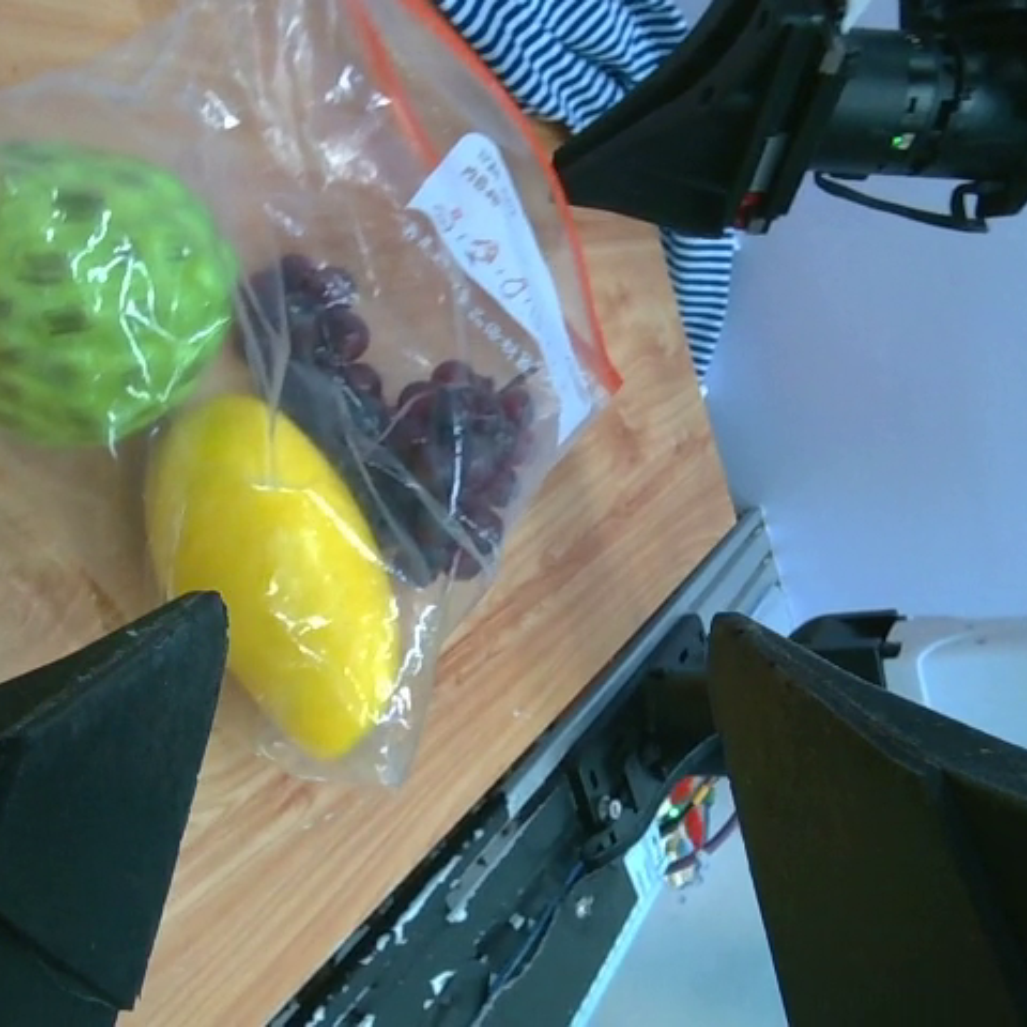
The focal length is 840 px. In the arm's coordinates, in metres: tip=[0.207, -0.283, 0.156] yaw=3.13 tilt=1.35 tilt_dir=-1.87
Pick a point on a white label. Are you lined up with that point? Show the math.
White label: at (469, 202)
Going straight down, the gripper lands at: (56, 686)
Offset right in the image ≈ 0.077 m
Offset up in the image ≈ 0.178 m
Image right, in the arm's axes = (cos(yaw), sin(yaw)) = (cos(3.13), sin(3.13)) = (-1.000, 0.012)
Image up, in the arm's axes = (-sin(yaw), cos(yaw)) = (-0.012, -1.000)
Move = offset right × image right + offset up × image up = 0.077 × (-1.000, 0.012) + 0.178 × (-0.012, -1.000) = (-0.079, -0.177) m
Goal = tip + move = (0.207, -0.283) + (-0.079, -0.177) = (0.128, -0.460) m
Length of the move = √((-0.079)² + (-0.177)²) = 0.194 m
Lined up (within 0.02 m)? 0.194 ≥ 0.02, so no
